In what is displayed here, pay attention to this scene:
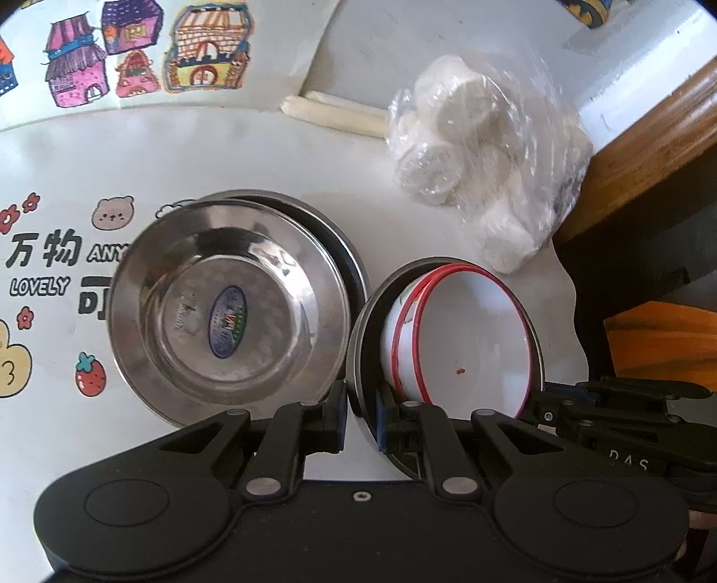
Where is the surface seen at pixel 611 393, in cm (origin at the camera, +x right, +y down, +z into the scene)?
(17.2, 5.9, 17.8)

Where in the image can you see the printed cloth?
(49, 265)

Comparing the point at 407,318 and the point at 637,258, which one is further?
the point at 637,258

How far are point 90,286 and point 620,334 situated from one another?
2.570 feet

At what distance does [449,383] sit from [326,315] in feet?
0.328

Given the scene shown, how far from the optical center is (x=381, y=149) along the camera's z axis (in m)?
0.333

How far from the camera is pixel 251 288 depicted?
9.04 inches

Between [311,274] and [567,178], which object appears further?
[567,178]

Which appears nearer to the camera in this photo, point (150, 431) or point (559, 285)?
point (150, 431)

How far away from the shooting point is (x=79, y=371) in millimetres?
170

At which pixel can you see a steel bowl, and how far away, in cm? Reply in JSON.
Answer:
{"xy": [361, 332], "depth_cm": 14.6}

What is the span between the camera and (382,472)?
8.99 inches

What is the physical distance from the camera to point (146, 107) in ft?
0.811

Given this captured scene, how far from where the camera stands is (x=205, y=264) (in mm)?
219

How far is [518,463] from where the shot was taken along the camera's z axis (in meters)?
0.065

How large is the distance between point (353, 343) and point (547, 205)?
0.234m

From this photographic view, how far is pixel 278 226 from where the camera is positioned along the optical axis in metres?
0.232

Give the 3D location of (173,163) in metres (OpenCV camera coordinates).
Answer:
(-0.169, -0.130, 0.244)

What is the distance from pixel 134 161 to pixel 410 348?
0.288m
